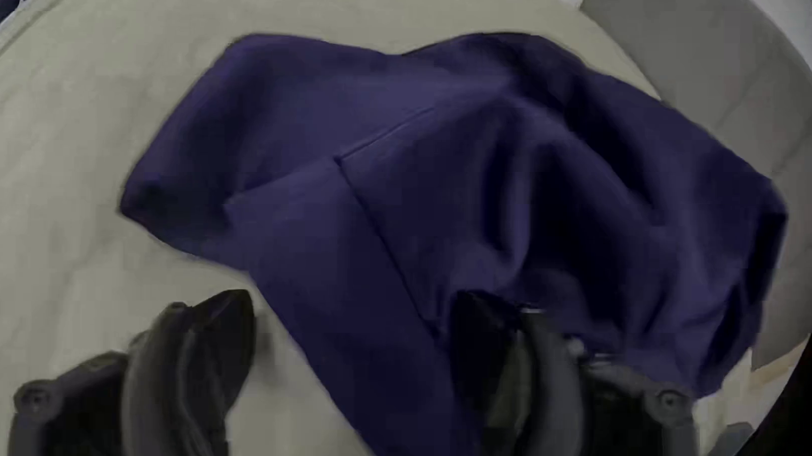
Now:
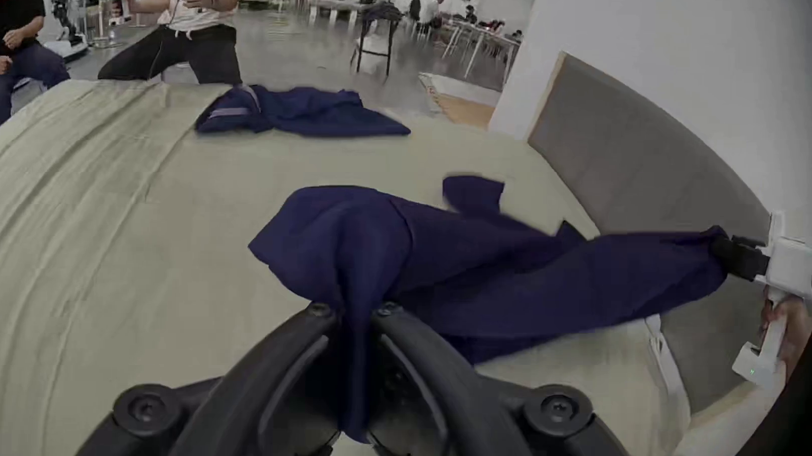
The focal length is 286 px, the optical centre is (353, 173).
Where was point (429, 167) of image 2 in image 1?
out of view
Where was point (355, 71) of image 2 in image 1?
out of view
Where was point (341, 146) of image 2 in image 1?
out of view
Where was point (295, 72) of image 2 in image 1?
out of view
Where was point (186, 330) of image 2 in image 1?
[108, 78]
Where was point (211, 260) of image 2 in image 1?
[172, 16]
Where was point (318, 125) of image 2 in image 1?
out of view
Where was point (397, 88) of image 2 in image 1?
out of view
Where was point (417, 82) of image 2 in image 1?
out of view
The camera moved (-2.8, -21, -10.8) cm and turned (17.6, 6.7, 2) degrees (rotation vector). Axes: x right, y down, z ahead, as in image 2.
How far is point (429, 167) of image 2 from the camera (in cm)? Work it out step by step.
Same point in image 1: out of view, so can't triangulate
Depth by eye ≈ 68.0 cm
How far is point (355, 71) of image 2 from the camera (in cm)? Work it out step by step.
Same point in image 1: out of view, so can't triangulate
Depth by eye ≈ 301.3 cm
